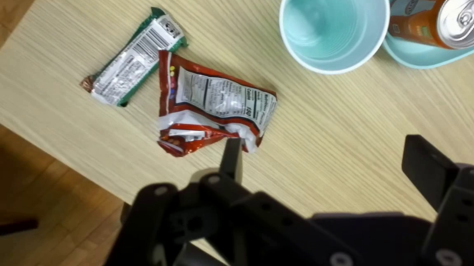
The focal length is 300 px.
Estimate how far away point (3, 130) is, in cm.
107.5
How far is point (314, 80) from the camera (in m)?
0.382
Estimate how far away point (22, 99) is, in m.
0.352
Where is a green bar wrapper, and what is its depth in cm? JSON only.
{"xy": [136, 58], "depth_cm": 32.9}
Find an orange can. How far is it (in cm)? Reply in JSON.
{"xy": [436, 17], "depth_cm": 26.8}
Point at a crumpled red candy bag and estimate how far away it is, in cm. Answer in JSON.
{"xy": [218, 101], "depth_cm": 32.6}
